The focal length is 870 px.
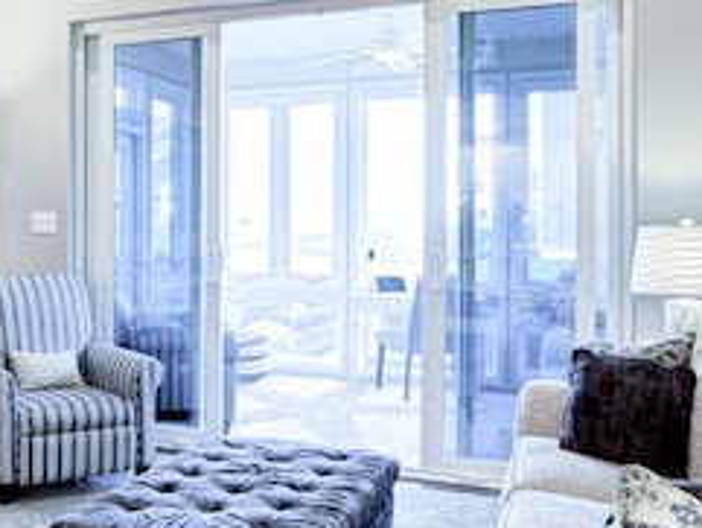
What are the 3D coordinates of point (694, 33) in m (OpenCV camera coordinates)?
(1.39, -0.99, 3.99)

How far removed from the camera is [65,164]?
473 cm

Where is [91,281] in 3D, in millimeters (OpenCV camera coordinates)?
(-1510, 104, 4912)

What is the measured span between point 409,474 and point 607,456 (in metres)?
1.56

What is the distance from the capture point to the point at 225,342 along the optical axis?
4.98 metres

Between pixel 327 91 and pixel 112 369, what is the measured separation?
370 centimetres

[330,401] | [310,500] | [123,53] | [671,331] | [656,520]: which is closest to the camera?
[656,520]

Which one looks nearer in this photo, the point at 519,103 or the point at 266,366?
the point at 519,103

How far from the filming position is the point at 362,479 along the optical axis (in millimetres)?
2880

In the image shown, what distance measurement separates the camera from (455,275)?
173 inches

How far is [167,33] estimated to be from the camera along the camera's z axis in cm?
470

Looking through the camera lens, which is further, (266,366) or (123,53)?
(266,366)

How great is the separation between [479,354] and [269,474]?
1.80 m

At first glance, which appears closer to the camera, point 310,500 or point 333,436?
point 310,500

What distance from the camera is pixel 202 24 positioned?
465 cm

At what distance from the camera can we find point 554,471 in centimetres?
295

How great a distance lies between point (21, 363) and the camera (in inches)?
158

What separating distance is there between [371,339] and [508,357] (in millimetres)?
2922

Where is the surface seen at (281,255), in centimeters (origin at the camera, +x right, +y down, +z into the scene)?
(-62, -9, 737)

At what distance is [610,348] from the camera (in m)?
3.36

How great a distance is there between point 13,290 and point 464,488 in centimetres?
236

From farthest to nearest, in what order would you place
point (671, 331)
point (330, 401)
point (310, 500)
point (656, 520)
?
point (330, 401) → point (671, 331) → point (310, 500) → point (656, 520)

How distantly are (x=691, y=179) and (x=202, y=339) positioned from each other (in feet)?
8.13
